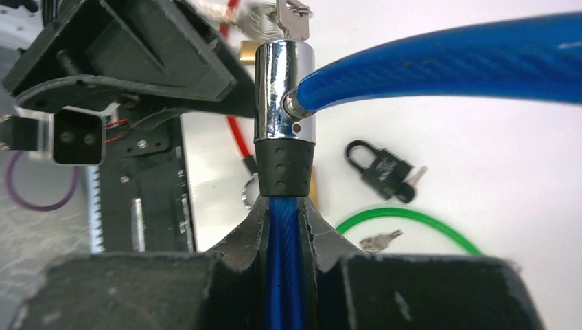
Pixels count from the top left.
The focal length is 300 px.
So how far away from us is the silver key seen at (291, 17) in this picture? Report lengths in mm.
Seen from the camera, the silver key seen at (291, 17) lies at a depth of 122 mm.

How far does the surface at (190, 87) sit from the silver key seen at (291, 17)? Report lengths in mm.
Straight-line distance, the silver key seen at (291, 17) to the surface at (190, 87): 59 mm.

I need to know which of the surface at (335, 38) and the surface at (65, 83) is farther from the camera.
Out of the surface at (335, 38) and the surface at (65, 83), the one further from the camera is the surface at (335, 38).

